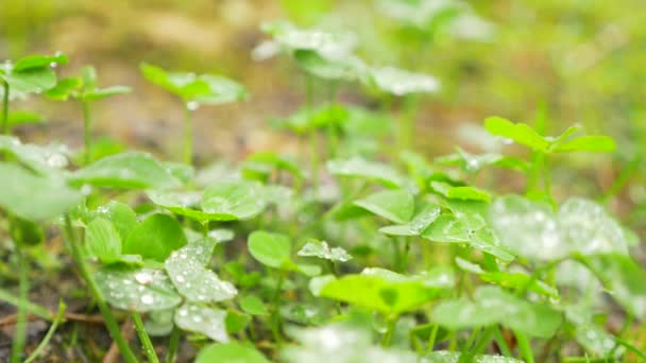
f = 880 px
(1) How wide is the plant sprout at column 193, row 94 where the fingers would close on it (mm)?
Solution: 19 mm
(2) Seen from the camera, which is farther off, the green leaf at column 497, row 313 or the green stem at column 277, row 310?
Solution: The green stem
(3) I need to know which of the plant sprout at column 193, row 94 and the young clover shoot at column 546, row 145 is farther from the camera.
Solution: The plant sprout
(4) Give the depth of the heart-shaped leaf at column 137, row 289 relative to the camera. [mm]
Solution: 134 mm
